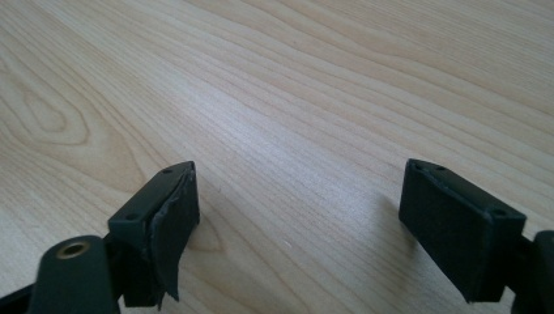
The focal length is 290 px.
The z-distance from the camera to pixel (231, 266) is 10 cm.
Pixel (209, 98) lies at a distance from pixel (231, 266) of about 7 cm.
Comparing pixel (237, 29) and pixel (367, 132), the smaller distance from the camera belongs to pixel (367, 132).
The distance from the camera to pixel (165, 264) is 6 cm.
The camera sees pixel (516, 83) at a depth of 14 cm.
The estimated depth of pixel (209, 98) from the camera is 13 cm.
